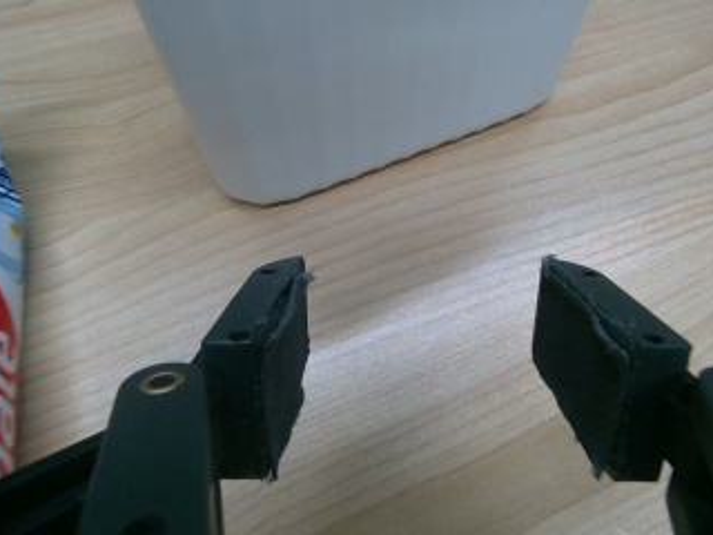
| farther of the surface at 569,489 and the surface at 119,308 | the surface at 119,308 |
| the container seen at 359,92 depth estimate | 141 millimetres |
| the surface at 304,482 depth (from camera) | 124 millimetres |
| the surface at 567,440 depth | 128 millimetres |
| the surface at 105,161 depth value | 183 millimetres |
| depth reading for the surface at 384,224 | 166 millimetres |
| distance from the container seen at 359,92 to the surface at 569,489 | 122 millimetres |
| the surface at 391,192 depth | 173 millimetres |
